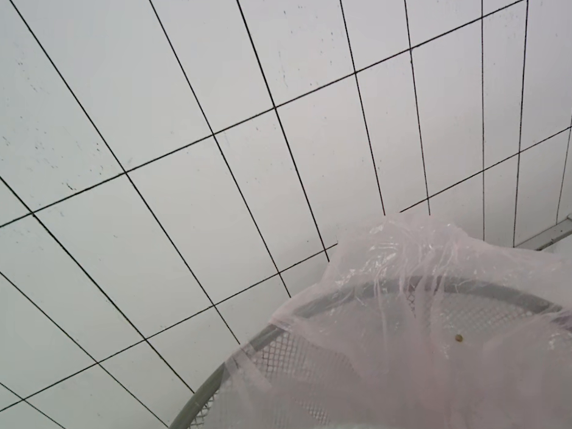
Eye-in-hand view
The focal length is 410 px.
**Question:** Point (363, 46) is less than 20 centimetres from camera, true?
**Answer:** no

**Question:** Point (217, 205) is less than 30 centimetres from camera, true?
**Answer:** no

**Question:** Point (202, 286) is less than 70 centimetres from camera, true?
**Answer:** yes

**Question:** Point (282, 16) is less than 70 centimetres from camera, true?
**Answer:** yes

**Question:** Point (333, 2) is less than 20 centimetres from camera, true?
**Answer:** no

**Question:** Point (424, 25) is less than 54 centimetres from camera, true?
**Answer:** yes

